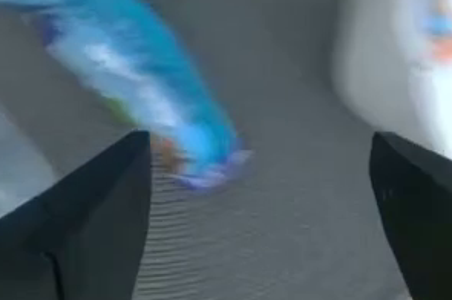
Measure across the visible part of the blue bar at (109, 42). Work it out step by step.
Actual size ≈ 3.9 cm
Edges: (80, 76), (146, 3)
Apparent size = √((146 − 80)² + (76 − 3)²) = 98 px
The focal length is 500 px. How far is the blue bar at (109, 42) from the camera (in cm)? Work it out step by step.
Depth = focal length × actual size ÷ apparent size = 500 × 3.9 ÷ 98 = 19.9 cm
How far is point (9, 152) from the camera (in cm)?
20.3
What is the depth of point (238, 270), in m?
0.220
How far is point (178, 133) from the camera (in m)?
0.189
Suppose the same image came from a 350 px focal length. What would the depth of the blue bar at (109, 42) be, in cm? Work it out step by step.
Depth = focal length × actual size ÷ apparent size = 350 × 3.9 ÷ 98 = 13.9 cm
